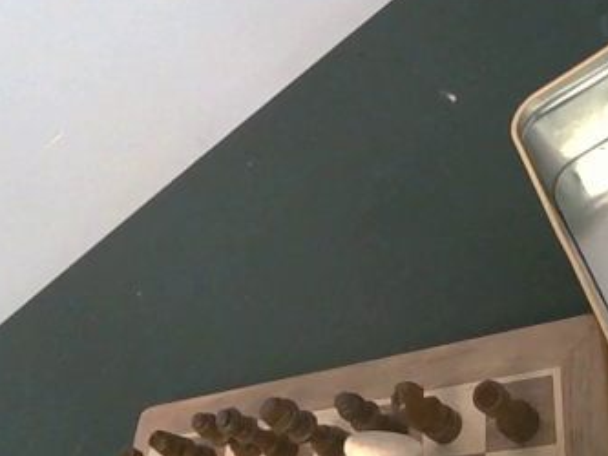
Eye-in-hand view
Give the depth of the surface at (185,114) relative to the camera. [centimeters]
63.4
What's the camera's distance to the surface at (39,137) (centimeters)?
62.5
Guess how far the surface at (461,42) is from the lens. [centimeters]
48.5
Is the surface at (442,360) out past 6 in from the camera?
Yes
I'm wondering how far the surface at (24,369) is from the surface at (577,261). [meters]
0.509
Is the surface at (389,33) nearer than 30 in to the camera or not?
Yes
